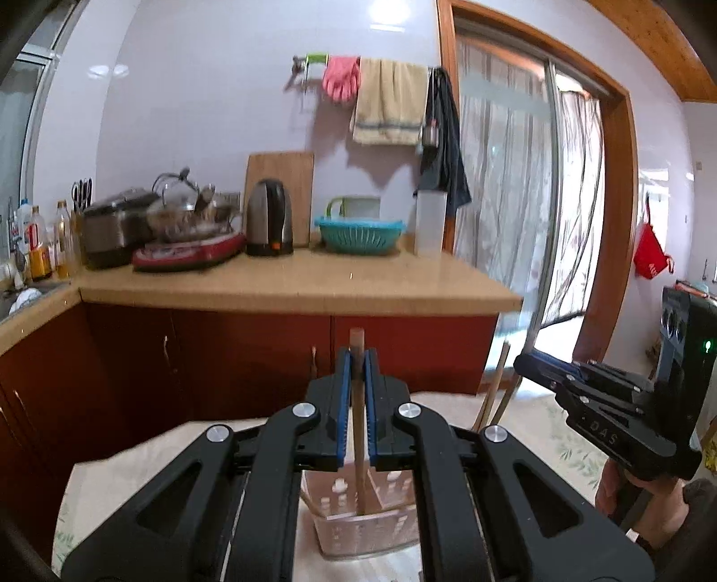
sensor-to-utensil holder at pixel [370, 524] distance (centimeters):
16.3
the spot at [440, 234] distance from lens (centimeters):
82.2
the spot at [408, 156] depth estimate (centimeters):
96.4
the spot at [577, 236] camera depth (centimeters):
137.1
